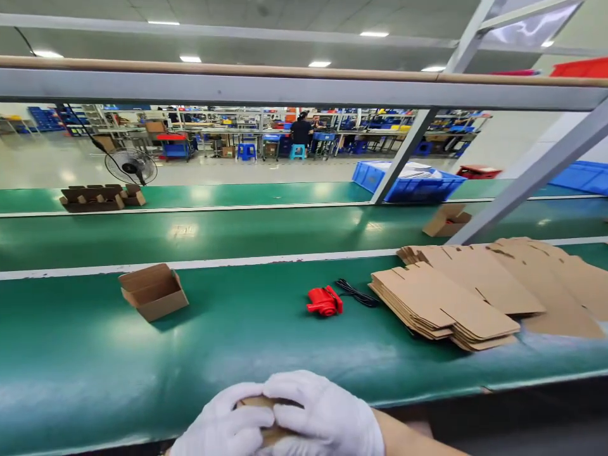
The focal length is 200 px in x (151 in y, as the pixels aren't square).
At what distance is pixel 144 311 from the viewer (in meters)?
0.348

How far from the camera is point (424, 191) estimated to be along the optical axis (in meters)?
1.263

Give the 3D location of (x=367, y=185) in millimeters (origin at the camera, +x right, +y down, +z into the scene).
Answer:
(366, -349, 1367)

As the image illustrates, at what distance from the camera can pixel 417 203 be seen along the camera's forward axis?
53.11 inches

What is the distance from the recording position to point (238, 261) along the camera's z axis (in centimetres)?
59.1

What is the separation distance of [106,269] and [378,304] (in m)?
0.740

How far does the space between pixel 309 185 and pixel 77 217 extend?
6158 mm

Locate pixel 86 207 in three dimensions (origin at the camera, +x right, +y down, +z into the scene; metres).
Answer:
(-0.970, -0.123, 0.690)

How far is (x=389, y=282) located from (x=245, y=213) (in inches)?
26.76

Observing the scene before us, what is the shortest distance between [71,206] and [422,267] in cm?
133.6

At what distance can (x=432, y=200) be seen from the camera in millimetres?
1364

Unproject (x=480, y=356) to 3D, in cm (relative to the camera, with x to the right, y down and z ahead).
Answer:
(33.9, 34.1, 50.2)

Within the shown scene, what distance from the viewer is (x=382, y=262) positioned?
2.295 feet

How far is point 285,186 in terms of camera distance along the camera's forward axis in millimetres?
5136

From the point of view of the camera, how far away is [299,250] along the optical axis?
97.9 cm

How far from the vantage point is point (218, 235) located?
946mm

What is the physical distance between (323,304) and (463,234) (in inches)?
24.27

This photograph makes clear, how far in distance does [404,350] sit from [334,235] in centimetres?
60.9
